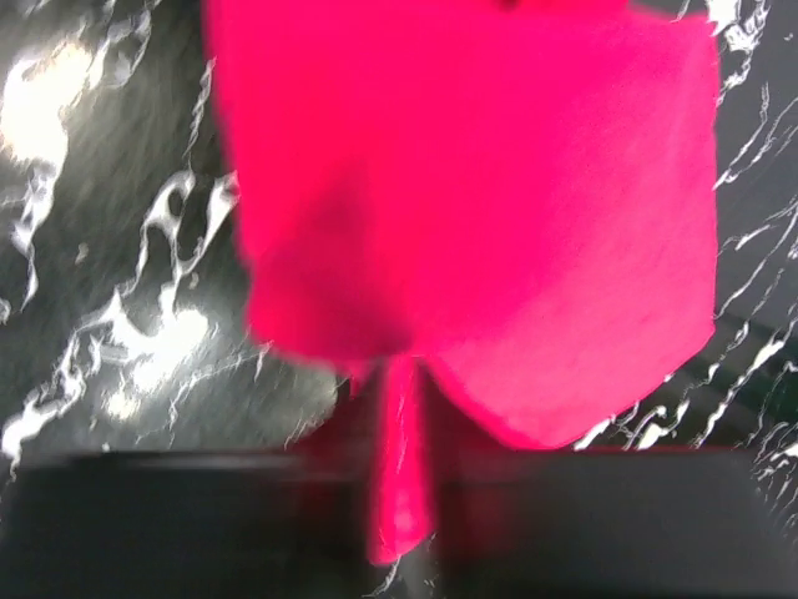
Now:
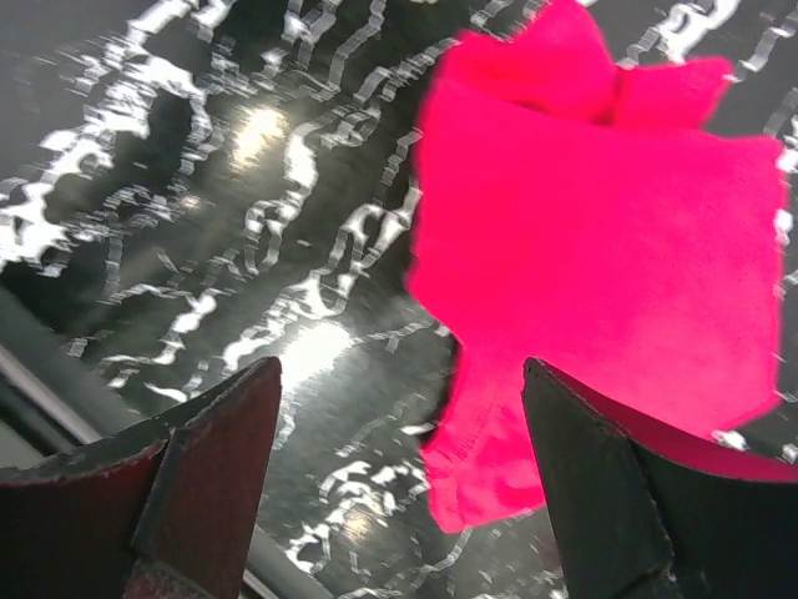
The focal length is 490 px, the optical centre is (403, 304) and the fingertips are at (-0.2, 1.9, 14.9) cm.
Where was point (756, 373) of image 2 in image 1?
[701, 314]
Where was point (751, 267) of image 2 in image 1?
[687, 191]
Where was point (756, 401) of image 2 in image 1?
[699, 343]
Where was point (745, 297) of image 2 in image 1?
[686, 230]
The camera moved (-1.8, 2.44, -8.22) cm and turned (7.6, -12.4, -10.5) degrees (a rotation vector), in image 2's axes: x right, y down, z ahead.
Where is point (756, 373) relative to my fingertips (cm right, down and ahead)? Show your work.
Same point in image 1: (701, 314)
Lens distortion: small
Corrected for the turn = (701, 314) rotated by (-7.6, 12.4, 10.5) degrees = (865, 464)
Parallax in x = 865 - 756 = 109 px
Pixels from centre = 865 - 403 = 462 px
Depth = (focal length * move right - pixels from centre * move ahead) / parallax = (490 * (-1.8) - 462 * (-8.22)) / 109 = (-882 - (-3797.64)) / 109 = 2915.64 / 109 = 26.7 cm
Right of the camera: about 19.5 cm
Down from the camera: about 3.8 cm
From the fingertips = (right, down, depth) - fingertips = (19.5, 3.8, 26.7) - (-0.2, 1.9, 14.9) = (19.7, 1.9, 11.8) cm
Between the fingers? no
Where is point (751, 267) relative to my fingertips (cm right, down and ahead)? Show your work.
Same point in image 1: (687, 191)
Lens distortion: small
Corrected for the turn = (687, 191) rotated by (-7.6, 12.4, 10.5) degrees = (858, 316)
Parallax in x = 858 - 751 = 107 px
Pixels from centre = 858 - 403 = 455 px
Depth = (focal length * move right - pixels from centre * move ahead) / parallax = (490 * (-1.8) - 455 * (-8.22)) / 107 = (-882 - (-3740.1)) / 107 = 2858.1 / 107 = 26.7 cm
Right of the camera: about 19.2 cm
Down from the camera: about -2.1 cm
From the fingertips = (right, down, depth) - fingertips = (19.2, -2.1, 26.7) - (-0.2, 1.9, 14.9) = (19.4, -4.0, 11.8) cm
Between the fingers? no
